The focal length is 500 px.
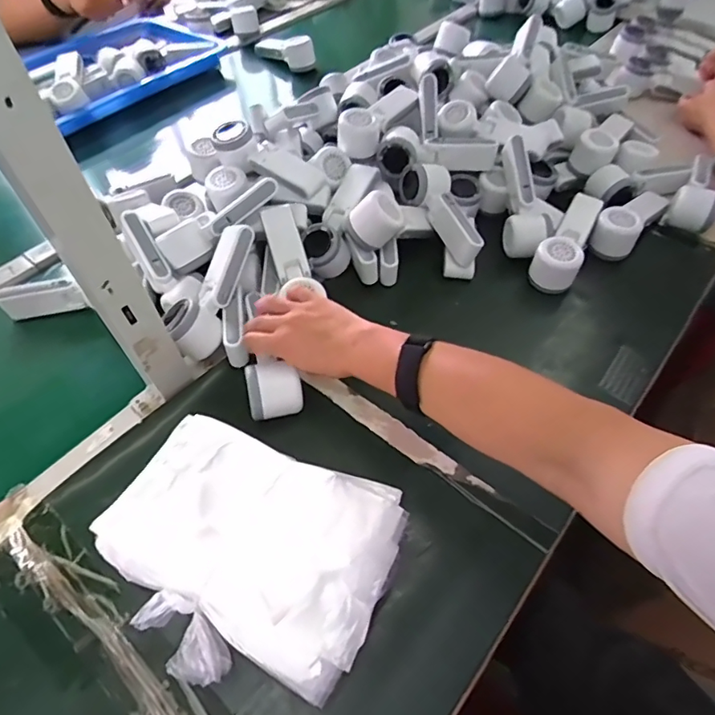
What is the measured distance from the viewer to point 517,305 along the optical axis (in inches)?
26.40

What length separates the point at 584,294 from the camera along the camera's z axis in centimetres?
66.5

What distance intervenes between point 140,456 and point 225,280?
0.215 meters

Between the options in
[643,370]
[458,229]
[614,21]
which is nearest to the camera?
[643,370]

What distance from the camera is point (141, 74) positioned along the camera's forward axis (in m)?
1.002

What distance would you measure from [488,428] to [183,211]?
542mm

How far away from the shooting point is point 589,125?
753 mm

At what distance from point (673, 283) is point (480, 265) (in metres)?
0.267

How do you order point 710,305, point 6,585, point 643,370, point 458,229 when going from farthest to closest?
point 710,305
point 458,229
point 643,370
point 6,585

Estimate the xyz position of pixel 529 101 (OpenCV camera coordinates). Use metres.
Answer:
(0.270, -0.403, 0.782)

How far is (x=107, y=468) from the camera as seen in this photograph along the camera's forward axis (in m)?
0.518

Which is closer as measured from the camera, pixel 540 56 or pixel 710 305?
pixel 540 56

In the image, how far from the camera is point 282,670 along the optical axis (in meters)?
0.380

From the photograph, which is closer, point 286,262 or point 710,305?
point 286,262

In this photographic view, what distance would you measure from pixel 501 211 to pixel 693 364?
0.407m

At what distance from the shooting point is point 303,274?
614 mm

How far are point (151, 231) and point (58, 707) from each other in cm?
49.3

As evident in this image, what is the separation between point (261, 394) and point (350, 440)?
0.110 meters

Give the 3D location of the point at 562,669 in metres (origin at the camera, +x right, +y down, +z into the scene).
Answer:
(0.253, 0.385, 0.614)

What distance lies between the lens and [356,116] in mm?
690

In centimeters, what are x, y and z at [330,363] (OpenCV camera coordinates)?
(-2.7, 0.5, 49.5)

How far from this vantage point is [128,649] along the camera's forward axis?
42.4cm

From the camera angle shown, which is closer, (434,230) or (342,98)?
(434,230)
